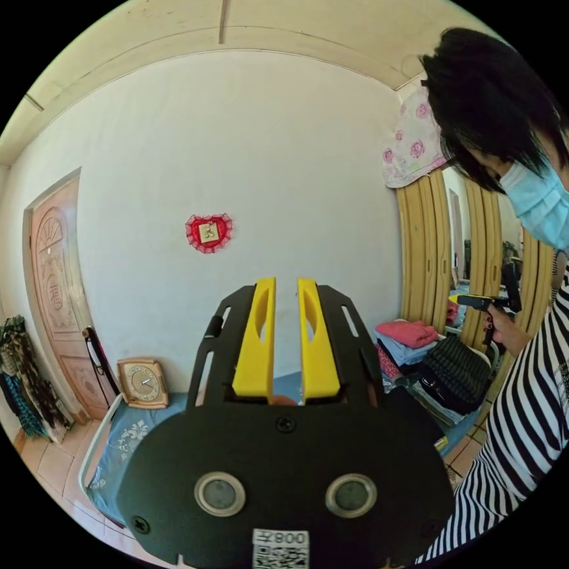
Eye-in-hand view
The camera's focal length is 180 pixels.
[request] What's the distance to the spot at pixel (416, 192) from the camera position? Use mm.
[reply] About 1206 mm
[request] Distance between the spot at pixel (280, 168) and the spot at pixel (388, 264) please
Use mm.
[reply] About 1290 mm
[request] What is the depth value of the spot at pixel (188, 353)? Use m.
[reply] About 1.256 m
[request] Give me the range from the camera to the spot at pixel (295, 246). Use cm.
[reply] About 133.8 cm
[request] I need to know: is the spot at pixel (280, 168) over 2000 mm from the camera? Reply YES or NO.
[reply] NO
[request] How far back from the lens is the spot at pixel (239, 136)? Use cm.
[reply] About 106.9 cm
